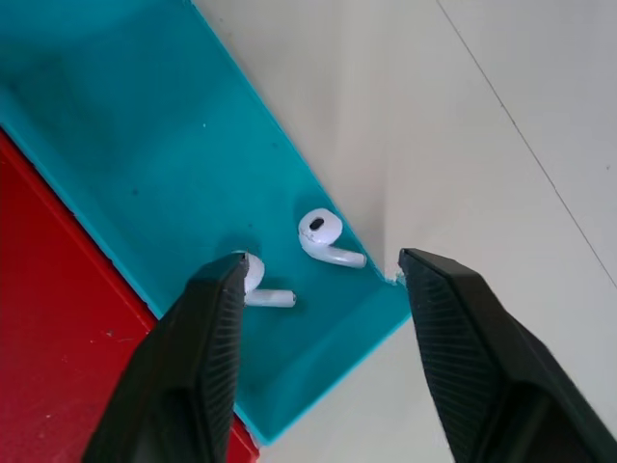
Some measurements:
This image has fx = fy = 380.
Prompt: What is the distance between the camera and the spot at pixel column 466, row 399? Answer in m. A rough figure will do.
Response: 0.07 metres

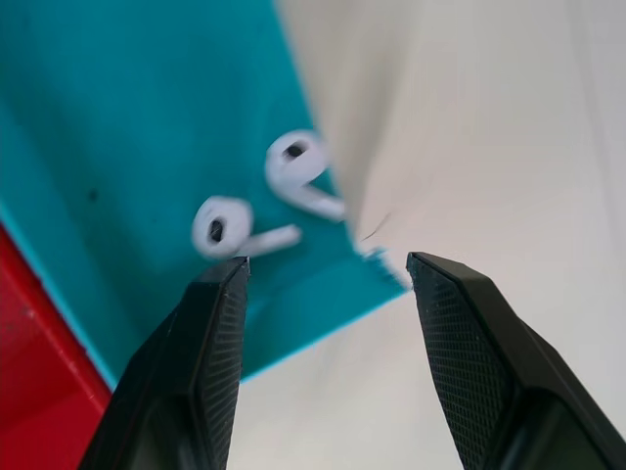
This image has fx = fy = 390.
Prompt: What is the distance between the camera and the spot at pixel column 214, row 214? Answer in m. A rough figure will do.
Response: 0.13 metres

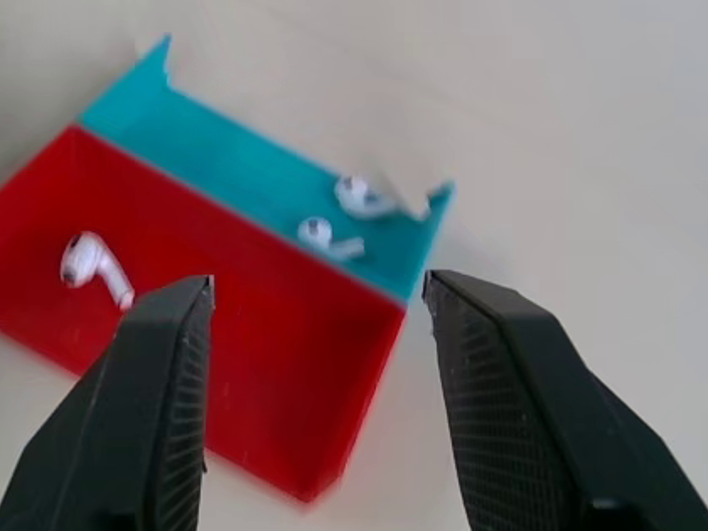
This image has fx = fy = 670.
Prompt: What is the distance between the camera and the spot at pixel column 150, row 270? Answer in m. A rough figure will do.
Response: 0.25 metres

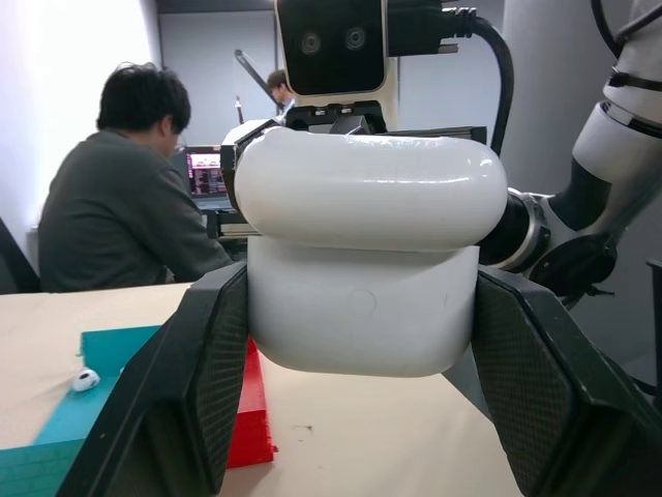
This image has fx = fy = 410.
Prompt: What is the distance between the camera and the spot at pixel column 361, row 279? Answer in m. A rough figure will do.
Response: 0.08 metres

